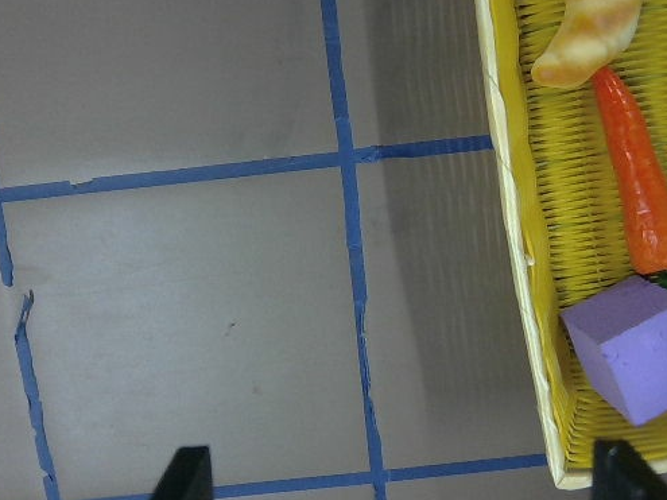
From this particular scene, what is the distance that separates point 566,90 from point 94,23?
0.309 meters

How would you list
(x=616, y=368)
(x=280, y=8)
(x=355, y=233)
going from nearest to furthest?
(x=616, y=368) → (x=280, y=8) → (x=355, y=233)

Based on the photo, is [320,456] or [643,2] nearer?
[643,2]

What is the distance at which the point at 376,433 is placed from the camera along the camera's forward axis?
0.461 meters

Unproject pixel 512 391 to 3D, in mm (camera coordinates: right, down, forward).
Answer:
(130, 102, 452)

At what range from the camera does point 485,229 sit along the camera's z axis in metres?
0.427

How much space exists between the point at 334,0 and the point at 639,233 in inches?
9.65

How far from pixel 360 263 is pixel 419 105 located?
114 millimetres

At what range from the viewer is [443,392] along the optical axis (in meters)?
0.453

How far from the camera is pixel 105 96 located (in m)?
0.414

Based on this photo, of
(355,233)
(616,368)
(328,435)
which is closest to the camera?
(616,368)

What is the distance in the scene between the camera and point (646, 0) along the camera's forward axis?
1.272 ft

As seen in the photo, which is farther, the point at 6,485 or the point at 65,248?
the point at 6,485

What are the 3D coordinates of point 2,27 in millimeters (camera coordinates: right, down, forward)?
(-215, -144, 406)

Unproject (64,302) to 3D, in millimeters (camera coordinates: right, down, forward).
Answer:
(-189, 37, 445)

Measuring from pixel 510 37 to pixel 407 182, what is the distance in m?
0.112

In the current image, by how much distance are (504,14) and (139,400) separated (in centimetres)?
35.9

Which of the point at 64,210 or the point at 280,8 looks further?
the point at 64,210

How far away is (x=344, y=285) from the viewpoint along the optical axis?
1.435 feet

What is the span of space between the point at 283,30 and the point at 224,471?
317mm

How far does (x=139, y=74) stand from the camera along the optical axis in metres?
0.410

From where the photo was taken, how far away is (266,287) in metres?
0.439

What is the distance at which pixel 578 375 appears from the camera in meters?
0.434
